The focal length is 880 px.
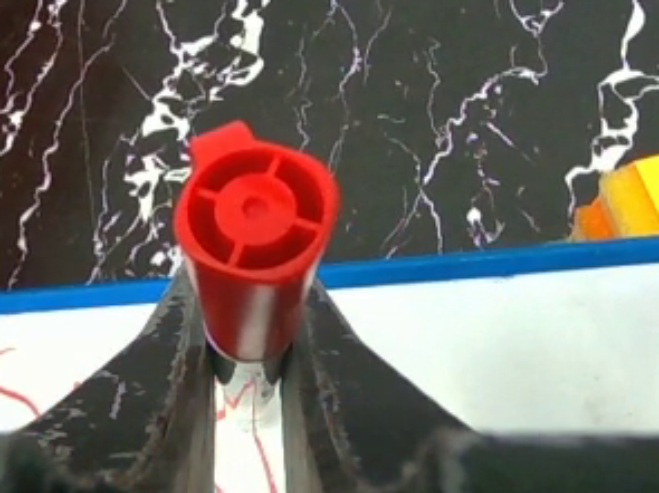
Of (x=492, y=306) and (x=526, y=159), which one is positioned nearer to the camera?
(x=492, y=306)

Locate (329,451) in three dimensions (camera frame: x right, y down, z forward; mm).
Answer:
(0, 17, 75)

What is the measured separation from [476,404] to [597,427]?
1.08 inches

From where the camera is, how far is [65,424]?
0.082 meters

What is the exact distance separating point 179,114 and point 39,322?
24.1cm

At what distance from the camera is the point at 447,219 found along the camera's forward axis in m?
0.395

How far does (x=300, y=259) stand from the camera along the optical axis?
0.079 m

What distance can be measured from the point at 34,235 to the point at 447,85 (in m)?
0.220

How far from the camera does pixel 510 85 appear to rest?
421 millimetres

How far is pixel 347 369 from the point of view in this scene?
0.099 meters

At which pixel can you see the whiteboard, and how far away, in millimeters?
[655,329], 204 millimeters

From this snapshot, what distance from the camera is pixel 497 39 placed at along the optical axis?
0.435 meters

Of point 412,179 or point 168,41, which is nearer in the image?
point 412,179

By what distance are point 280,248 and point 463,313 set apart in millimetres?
136

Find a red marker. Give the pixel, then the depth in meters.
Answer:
(255, 221), 0.078 meters

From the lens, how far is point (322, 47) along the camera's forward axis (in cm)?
45.6

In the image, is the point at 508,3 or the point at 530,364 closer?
the point at 530,364

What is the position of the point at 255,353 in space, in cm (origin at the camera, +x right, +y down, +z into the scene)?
(-0.9, 1.3, 10.8)

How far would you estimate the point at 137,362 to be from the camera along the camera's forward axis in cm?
10.0
